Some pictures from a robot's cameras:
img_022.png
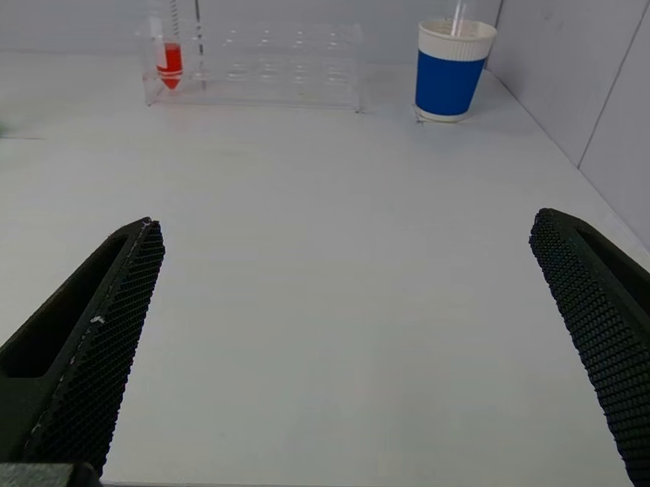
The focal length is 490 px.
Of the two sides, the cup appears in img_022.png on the right.
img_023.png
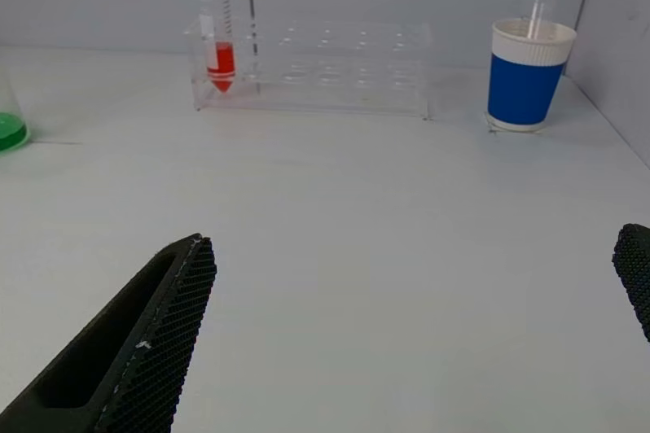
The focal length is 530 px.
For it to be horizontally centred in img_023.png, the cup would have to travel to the left.
